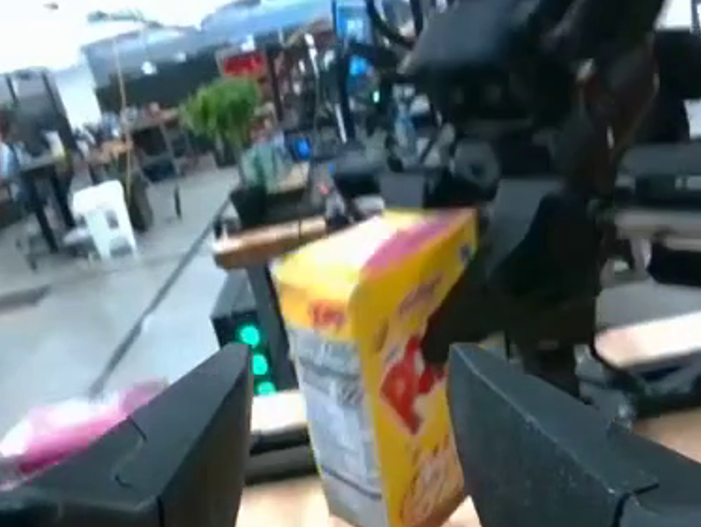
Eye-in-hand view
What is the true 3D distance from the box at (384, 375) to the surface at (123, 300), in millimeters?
4154mm
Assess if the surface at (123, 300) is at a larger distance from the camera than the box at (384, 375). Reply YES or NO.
YES
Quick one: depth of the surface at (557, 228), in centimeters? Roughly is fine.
24cm
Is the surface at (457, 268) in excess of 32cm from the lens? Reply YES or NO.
NO
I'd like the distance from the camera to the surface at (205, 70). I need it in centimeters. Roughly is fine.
528cm
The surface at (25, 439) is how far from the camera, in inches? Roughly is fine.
9in
